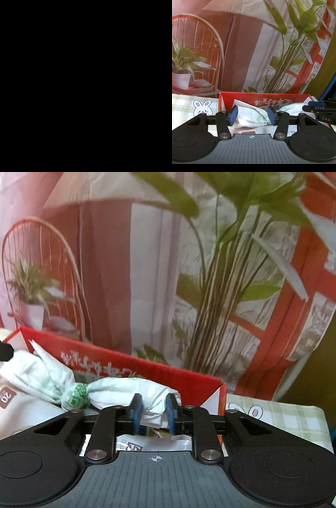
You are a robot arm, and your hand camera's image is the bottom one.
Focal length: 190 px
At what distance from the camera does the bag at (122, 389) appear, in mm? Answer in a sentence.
From the lens, the bag at (122, 389) is about 146 mm away.
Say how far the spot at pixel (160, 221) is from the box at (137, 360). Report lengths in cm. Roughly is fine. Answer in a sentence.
In the real scene, the spot at pixel (160, 221) and the box at (137, 360) are separated by 24 cm, point to point.
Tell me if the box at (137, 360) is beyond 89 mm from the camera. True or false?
True.
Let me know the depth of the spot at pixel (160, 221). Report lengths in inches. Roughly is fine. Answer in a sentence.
The distance from the camera to the spot at pixel (160, 221) is 11 in.
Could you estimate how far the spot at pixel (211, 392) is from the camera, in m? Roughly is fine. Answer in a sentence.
From the lens, the spot at pixel (211, 392) is about 0.21 m away.
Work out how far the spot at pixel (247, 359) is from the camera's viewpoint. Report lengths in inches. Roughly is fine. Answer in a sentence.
The camera is separated from the spot at pixel (247, 359) by 16 in.
